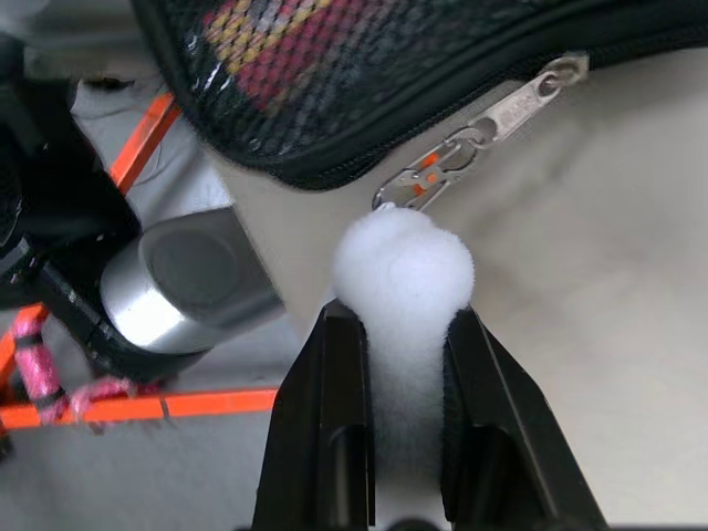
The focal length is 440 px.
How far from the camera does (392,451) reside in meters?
0.072

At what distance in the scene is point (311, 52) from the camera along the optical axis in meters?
0.119

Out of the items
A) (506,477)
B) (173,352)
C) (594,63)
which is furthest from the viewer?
(173,352)

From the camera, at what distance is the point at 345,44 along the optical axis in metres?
0.115

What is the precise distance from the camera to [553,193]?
0.412 feet

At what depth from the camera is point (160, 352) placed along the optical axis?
28.7 cm

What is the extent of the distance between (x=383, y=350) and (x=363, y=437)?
1.8 cm

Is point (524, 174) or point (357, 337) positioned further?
point (524, 174)

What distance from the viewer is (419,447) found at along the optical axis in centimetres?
7.2

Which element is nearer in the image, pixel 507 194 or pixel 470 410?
pixel 470 410

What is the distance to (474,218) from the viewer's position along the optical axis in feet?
0.430

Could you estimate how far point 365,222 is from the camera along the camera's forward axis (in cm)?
8.2

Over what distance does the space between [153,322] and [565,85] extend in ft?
0.829

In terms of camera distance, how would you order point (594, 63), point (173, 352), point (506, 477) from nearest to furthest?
point (506, 477), point (594, 63), point (173, 352)

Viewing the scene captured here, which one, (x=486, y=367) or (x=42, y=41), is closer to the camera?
(x=486, y=367)

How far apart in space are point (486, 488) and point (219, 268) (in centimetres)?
25.9

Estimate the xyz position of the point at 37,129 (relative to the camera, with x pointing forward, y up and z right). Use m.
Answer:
(0.270, 0.085, -0.194)

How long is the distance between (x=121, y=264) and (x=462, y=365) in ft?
0.857

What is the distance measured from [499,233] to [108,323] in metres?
0.246

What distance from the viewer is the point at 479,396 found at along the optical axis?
0.064 m

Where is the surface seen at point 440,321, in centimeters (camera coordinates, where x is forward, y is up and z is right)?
(7.4, -0.9, 1.6)

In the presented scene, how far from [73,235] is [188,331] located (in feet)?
0.322

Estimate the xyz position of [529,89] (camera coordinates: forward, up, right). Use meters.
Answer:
(0.105, 0.043, 0.044)
